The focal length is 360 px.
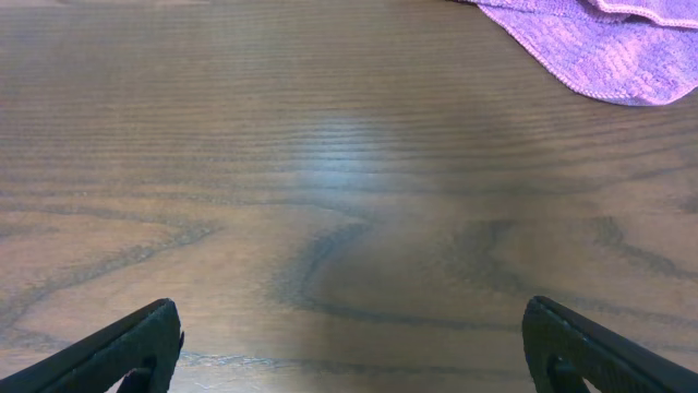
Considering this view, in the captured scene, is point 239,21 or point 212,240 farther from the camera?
point 239,21

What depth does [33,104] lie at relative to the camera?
223 millimetres

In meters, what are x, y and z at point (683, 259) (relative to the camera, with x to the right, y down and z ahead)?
(0.175, 0.033, 0.182)

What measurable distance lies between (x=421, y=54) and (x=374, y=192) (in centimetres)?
11.0

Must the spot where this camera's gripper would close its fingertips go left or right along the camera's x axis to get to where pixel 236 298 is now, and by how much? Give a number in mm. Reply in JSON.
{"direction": "left", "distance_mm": 54}

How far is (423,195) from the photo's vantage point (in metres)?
0.197

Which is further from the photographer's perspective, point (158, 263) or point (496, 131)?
point (496, 131)

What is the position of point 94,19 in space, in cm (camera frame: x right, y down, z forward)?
(-18.3, -12.8, 25.4)

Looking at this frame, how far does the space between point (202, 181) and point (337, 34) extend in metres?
0.138

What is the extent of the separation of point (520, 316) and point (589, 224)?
2.62 inches

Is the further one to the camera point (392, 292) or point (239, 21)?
point (239, 21)

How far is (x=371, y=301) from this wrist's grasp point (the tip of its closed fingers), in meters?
0.082

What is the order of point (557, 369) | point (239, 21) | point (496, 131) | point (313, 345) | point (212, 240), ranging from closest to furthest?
point (557, 369) → point (313, 345) → point (212, 240) → point (496, 131) → point (239, 21)

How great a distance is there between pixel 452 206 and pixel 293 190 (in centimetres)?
8.8

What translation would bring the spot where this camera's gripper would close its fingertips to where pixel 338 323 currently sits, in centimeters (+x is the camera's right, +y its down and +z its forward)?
(-0.3, 2.7, 7.5)

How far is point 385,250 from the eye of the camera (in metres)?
0.185

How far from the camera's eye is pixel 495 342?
0.166m

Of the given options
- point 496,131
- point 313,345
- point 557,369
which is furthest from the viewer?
point 496,131

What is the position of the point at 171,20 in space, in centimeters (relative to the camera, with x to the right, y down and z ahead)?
(-12.6, -12.6, 25.4)

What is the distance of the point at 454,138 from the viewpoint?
21.3 centimetres

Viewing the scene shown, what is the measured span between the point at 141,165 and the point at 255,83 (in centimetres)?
8.6

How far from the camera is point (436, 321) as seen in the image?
0.558 feet

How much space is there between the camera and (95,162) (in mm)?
206

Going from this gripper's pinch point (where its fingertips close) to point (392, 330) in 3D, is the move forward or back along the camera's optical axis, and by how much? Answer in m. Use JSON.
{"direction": "forward", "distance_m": 0.074}

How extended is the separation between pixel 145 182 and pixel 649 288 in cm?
27.3

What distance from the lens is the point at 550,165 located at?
0.673 feet

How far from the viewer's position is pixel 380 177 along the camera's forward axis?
20.2 centimetres
